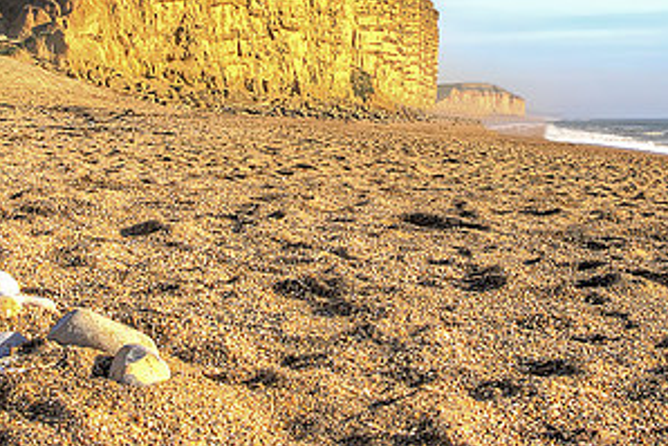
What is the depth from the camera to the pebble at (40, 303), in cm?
472.7
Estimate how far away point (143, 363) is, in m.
3.843
